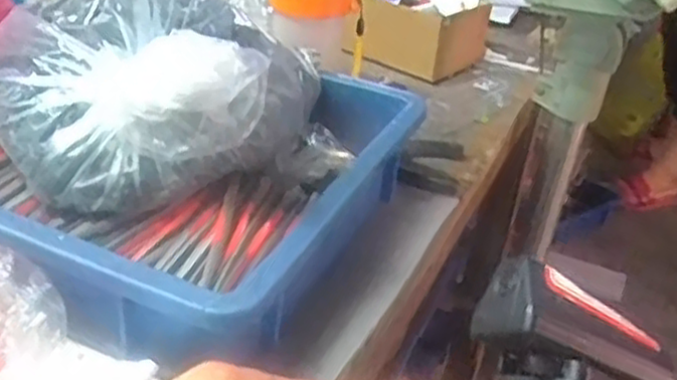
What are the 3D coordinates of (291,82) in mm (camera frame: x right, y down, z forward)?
(-31, -69, 503)

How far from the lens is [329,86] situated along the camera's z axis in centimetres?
60.9

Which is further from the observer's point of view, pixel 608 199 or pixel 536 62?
pixel 608 199

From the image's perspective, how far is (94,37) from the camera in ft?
1.499

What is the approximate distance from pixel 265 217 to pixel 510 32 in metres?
0.701

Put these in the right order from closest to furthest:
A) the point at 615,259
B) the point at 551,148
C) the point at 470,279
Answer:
1. the point at 551,148
2. the point at 470,279
3. the point at 615,259

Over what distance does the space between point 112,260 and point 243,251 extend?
0.071 metres

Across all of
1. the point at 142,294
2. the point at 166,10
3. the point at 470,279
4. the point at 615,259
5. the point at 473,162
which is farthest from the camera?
the point at 615,259

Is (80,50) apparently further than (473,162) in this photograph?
No

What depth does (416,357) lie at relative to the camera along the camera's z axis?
132.6 cm

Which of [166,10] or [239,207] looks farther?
[166,10]

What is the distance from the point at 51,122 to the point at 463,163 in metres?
0.371

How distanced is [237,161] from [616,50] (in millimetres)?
437

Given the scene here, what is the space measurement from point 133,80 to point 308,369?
184 mm

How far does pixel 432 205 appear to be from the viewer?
0.604 meters

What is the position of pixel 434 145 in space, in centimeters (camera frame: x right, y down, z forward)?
(8.6, -4.0, 70.0)

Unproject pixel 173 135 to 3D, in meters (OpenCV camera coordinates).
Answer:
(-0.091, -0.030, 0.430)

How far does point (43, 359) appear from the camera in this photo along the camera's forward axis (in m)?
0.388

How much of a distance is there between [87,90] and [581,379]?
0.307 meters

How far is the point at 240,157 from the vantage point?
0.448 meters

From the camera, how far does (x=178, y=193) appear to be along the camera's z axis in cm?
44.1

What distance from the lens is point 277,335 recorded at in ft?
1.390

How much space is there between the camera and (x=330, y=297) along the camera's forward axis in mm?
464
